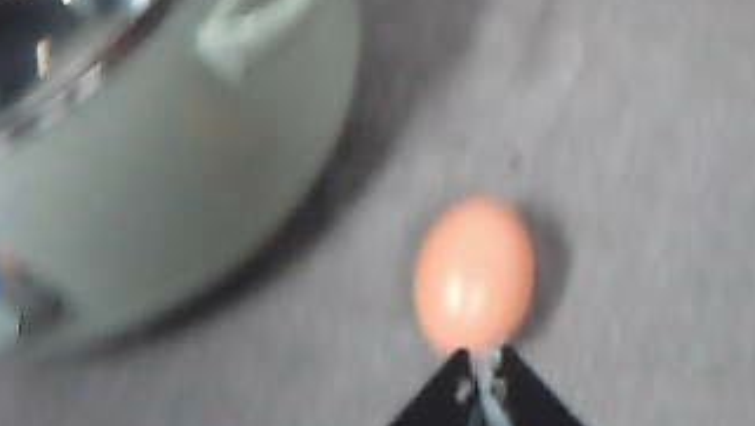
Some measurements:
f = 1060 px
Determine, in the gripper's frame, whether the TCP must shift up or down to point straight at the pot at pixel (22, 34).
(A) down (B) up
A
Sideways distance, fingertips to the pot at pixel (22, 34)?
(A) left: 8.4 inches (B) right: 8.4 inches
A
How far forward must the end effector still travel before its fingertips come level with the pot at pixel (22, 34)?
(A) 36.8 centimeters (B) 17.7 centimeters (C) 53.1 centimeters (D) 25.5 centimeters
A
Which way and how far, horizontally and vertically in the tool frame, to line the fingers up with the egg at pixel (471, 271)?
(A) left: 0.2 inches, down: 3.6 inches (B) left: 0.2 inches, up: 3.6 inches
A
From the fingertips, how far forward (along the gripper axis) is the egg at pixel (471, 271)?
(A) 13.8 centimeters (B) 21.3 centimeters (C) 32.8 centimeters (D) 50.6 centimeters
B
